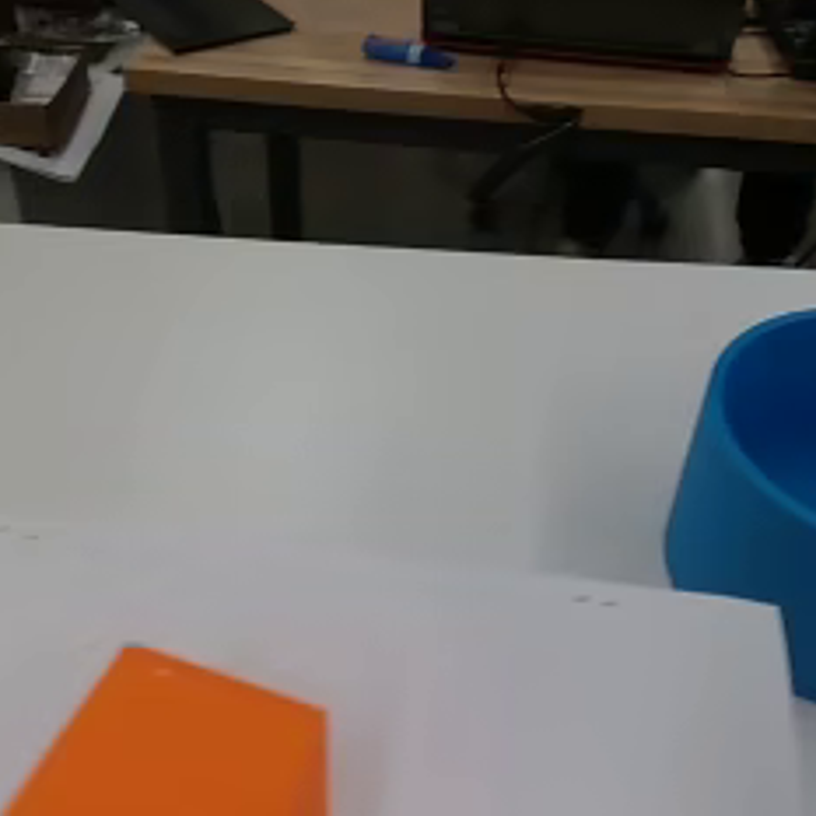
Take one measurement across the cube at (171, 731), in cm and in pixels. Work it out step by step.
Physical size ~ 5.8 cm
Edges: (61, 731), (327, 731)
Apparent size = 327 - 61 = 266 px
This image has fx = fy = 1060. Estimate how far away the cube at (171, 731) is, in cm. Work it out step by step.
Distance from the camera = focal length * physical size / apparent size = 1060 * 5.8 / 266 = 23.1 cm
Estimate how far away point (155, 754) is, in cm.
22.7
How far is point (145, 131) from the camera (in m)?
1.802
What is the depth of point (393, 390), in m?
0.645
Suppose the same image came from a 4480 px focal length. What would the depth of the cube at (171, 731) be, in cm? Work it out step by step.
Distance from the camera = focal length * physical size / apparent size = 4480 * 5.8 / 266 = 97.7 cm
